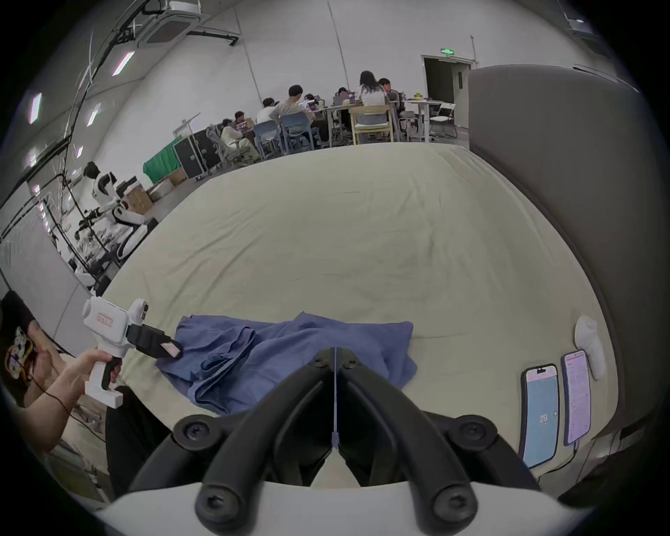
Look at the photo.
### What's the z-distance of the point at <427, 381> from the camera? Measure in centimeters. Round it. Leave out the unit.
22

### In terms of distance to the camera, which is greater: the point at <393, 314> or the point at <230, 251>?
point at <230, 251>

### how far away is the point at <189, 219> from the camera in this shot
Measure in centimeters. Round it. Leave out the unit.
82

